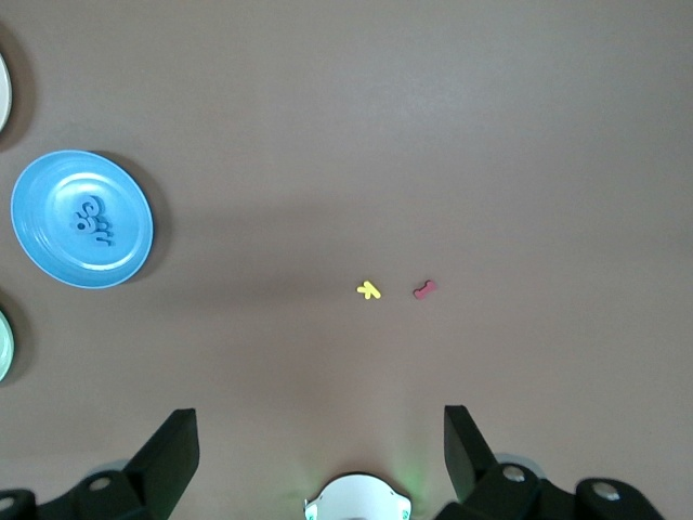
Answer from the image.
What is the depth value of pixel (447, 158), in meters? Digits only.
0.590
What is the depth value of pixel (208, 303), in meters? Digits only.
0.651
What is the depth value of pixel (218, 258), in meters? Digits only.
0.631
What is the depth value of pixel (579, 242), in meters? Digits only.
0.623
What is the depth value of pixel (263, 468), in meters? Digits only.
0.737
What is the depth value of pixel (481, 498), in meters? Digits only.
0.095
